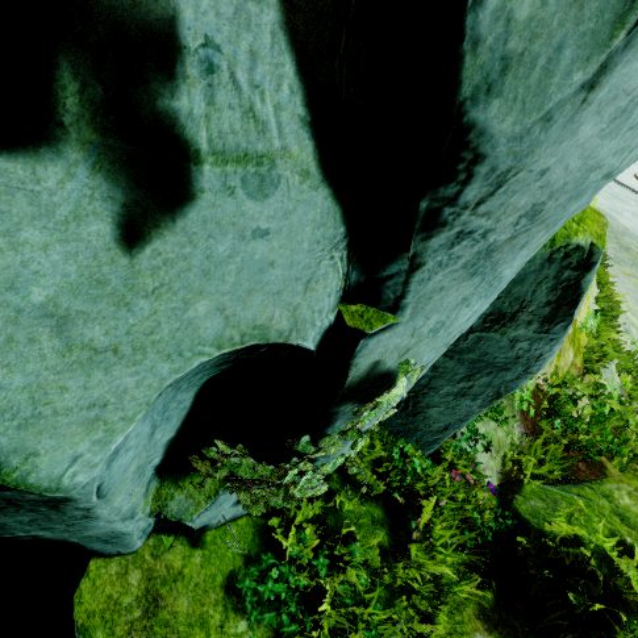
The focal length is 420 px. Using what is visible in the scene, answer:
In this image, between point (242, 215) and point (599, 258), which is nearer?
point (242, 215)

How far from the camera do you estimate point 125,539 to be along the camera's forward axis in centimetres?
303

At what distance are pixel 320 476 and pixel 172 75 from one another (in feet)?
11.1

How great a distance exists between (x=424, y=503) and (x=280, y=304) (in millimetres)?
3251

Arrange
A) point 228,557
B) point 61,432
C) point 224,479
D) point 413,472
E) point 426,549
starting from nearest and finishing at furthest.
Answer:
point 61,432
point 224,479
point 228,557
point 426,549
point 413,472

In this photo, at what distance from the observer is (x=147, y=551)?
3.25 m

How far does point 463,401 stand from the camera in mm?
4201

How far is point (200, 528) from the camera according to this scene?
3.33m

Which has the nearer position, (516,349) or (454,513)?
(516,349)

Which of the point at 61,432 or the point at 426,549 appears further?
the point at 426,549

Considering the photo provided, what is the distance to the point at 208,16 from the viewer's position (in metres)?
1.23

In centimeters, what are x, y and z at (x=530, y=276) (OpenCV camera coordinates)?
(166, -33, 332)

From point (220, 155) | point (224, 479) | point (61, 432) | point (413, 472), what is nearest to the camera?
point (220, 155)

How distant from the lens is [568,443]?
5908 millimetres

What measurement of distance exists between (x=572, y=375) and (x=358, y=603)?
15.0 feet

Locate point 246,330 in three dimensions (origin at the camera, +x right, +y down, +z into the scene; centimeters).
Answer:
(-32, 5, 185)

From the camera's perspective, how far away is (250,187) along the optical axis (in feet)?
4.99

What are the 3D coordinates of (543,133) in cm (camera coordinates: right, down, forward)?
(86, -71, 162)

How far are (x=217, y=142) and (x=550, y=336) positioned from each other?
3.33 metres

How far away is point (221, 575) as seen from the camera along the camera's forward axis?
329cm

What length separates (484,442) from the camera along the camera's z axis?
5.43 m

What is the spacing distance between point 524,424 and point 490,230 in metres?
4.59

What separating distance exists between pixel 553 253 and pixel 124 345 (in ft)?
10.1
